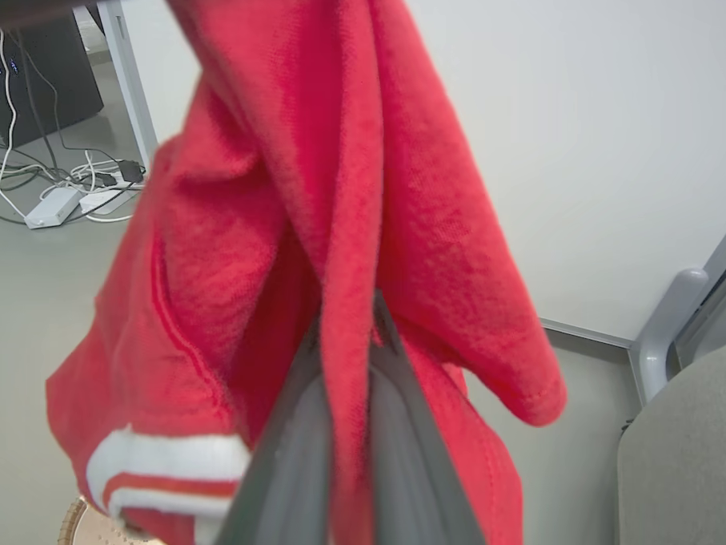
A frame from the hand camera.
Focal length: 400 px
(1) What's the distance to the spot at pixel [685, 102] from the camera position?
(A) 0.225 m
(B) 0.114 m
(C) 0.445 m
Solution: C
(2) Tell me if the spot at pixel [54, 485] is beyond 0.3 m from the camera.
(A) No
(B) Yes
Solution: B
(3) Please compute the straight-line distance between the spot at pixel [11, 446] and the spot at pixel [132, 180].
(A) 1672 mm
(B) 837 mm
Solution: B
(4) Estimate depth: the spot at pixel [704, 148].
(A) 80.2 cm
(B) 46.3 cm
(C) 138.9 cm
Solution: B
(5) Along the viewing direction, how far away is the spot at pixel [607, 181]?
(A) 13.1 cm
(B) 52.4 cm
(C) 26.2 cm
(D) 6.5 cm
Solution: B
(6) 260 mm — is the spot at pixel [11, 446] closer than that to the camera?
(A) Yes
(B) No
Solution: B
